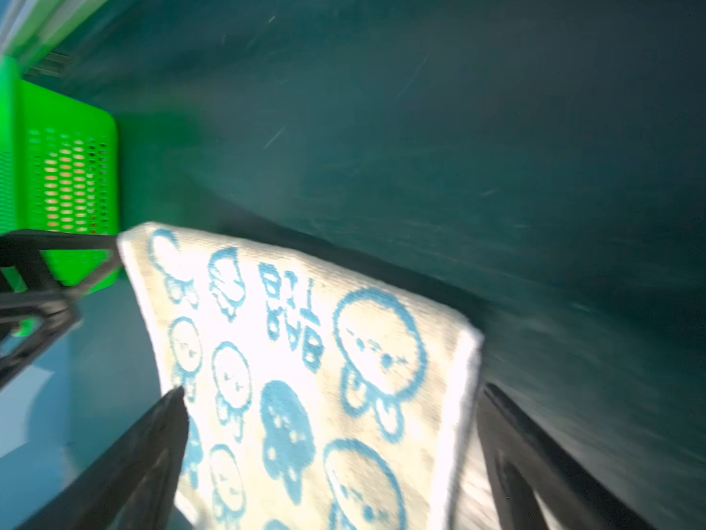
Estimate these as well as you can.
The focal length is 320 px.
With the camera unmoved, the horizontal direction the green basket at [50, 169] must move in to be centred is right.
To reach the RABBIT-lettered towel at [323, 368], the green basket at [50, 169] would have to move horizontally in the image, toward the right.
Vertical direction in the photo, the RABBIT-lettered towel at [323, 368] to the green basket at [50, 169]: up.
